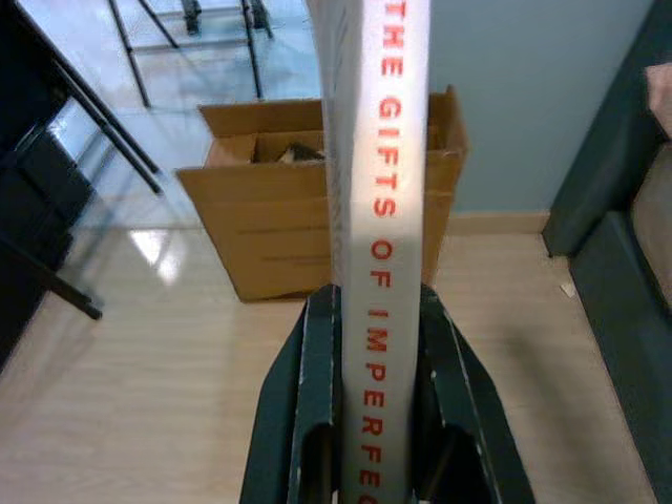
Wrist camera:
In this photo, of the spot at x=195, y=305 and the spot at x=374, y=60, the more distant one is the spot at x=195, y=305.
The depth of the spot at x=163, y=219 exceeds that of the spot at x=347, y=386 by 103.6 centimeters.
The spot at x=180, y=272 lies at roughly 99.7 centimeters from the camera.
